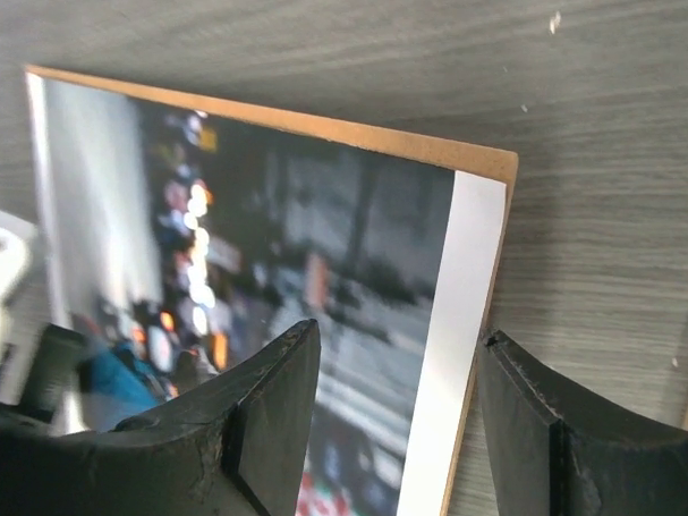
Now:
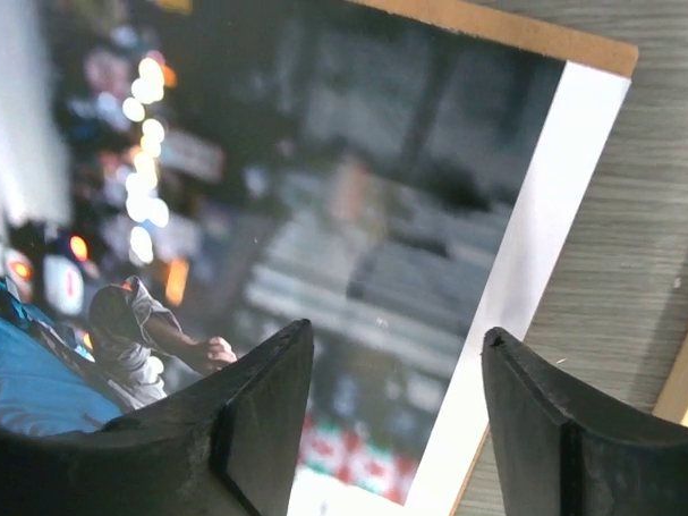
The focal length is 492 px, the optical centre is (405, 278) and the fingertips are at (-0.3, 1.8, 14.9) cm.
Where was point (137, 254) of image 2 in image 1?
[198, 328]
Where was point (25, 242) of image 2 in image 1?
[140, 315]
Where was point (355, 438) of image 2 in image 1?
[343, 503]
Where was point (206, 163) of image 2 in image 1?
[231, 260]
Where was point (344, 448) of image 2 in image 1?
[336, 511]
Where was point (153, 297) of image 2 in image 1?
[209, 362]
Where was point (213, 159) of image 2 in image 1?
[235, 257]
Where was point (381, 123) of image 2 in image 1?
[332, 228]
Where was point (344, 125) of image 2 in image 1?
[309, 230]
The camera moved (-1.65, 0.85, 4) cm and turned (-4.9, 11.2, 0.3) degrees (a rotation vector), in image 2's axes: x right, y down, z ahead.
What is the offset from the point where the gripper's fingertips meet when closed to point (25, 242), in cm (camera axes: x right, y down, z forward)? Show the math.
Match in image 1: (140, 315)
Lens distortion: too large to triangulate
Estimated depth ~ 19.9 cm
Right of the camera ~ -15.6 cm
Down from the camera ~ -1.5 cm
From the fingertips = (right, down, depth) - fingertips = (-15.6, -1.5, 19.9) - (-0.3, 1.8, 14.9) = (-15.3, -3.3, 5.0) cm
Would closing now pinch that exact spot? no
